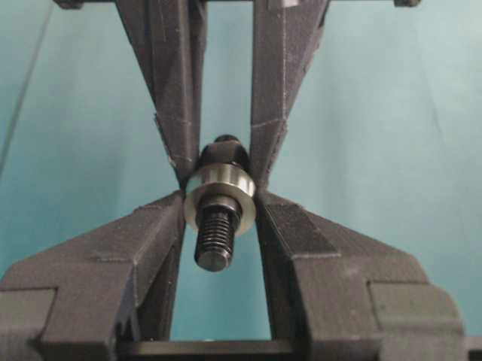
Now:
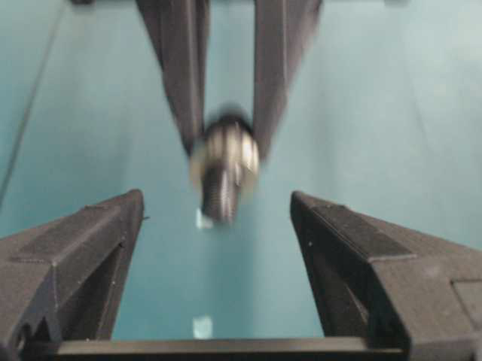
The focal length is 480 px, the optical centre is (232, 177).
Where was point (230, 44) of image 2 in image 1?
[229, 51]
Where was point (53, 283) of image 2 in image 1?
on the gripper
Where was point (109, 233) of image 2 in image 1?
on the gripper
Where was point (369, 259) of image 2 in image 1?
on the gripper
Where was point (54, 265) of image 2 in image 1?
on the gripper
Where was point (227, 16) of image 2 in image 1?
[225, 20]
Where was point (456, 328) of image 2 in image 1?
on the gripper
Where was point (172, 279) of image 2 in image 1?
hidden
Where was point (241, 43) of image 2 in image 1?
[241, 50]
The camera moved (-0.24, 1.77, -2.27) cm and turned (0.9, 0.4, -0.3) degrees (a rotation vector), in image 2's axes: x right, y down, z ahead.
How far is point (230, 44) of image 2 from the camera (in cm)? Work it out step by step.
In image 1: (229, 51)
Lens distortion: small
Corrected for the turn = (229, 51) rotated by (-0.9, -0.4, 0.3) degrees = (226, 59)
Disparity in y = 59 − 44 = 15 px
Pixels from centre = 59 − 177 = -118 px
Depth = (focal length × move down − pixels from centre × move ahead) / disparity = (480 × 1.77 − (-118) × (-2.27)) / 15 = (849.6 − 267.86) / 15 = 581.74 / 15 = 38.8 cm
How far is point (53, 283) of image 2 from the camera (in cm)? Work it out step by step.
In image 1: it moves with the camera, so can't triangulate
Depth ≈ 9.4 cm
